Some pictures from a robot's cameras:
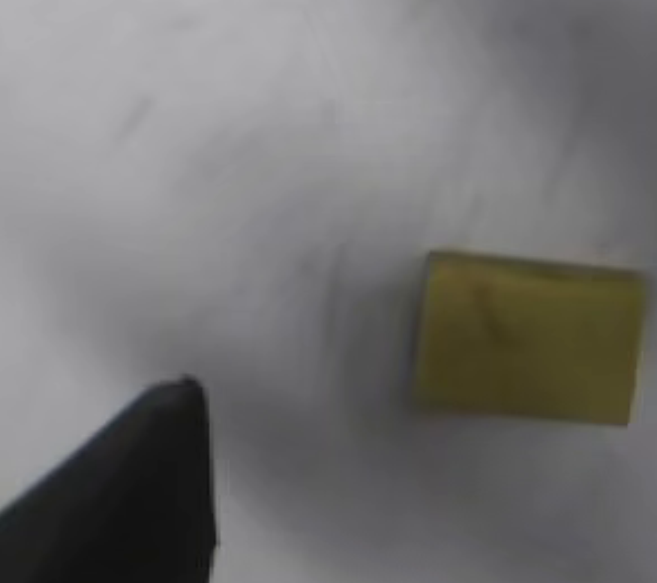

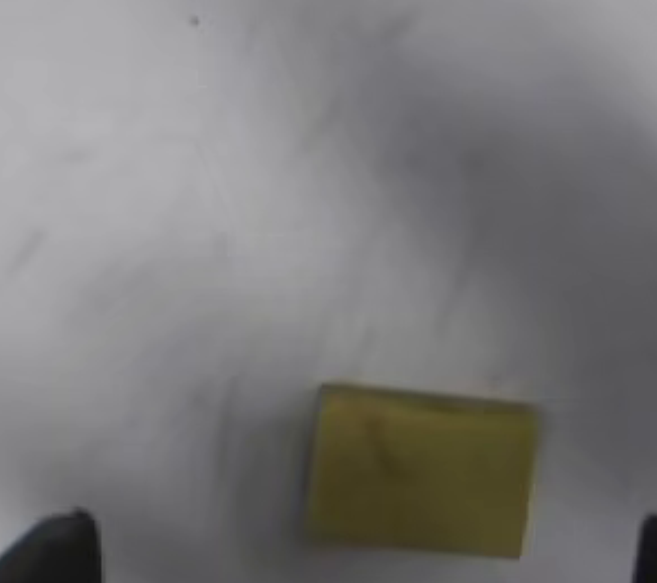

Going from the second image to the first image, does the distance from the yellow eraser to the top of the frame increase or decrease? decrease
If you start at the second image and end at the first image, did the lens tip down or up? down
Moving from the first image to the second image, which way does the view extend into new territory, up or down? up
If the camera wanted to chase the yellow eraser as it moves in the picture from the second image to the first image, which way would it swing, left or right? right
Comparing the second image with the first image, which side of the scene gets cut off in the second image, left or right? left
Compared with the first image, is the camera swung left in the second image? no
